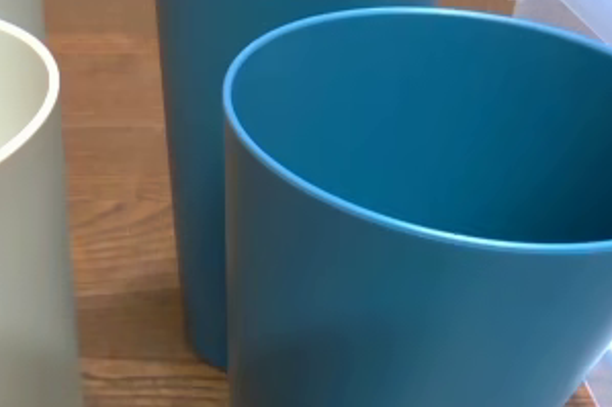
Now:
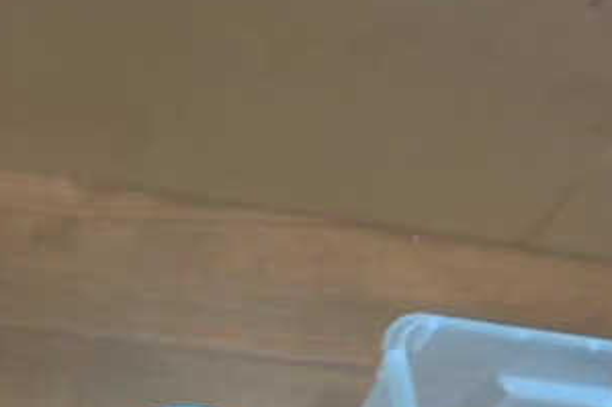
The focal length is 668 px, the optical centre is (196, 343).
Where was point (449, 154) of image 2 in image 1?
out of view
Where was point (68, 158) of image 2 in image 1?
[121, 4]
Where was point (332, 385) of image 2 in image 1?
hidden
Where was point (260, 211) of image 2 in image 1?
hidden
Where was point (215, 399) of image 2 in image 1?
hidden
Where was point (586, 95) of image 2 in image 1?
out of view
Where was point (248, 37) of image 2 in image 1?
out of view
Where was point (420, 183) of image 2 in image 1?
out of view
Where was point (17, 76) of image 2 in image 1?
out of view
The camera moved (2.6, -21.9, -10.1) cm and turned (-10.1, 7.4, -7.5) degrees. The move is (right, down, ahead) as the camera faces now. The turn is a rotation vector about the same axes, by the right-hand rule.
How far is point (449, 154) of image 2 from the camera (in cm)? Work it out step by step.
Same point in image 1: out of view, so can't triangulate
Depth by eye ≈ 56.3 cm
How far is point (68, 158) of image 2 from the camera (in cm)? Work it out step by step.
Same point in image 1: (121, 4)
Lens distortion: small
With the camera's turn undone = (121, 4) rotated by (10.1, -7.4, 7.5) degrees = (78, -184)
Disparity in y = -184 - 158 = -342 px
Pixels from centre = -184 - 343 = -527 px
Depth = (focal length · move down - pixels from centre · move ahead) / disparity = (668 · (-21.9) - (-527) · (-10.1)) / (-342) = (-14629.2 - 5322.7) / (-342) = -19951.9 / (-342) = 58.3 cm
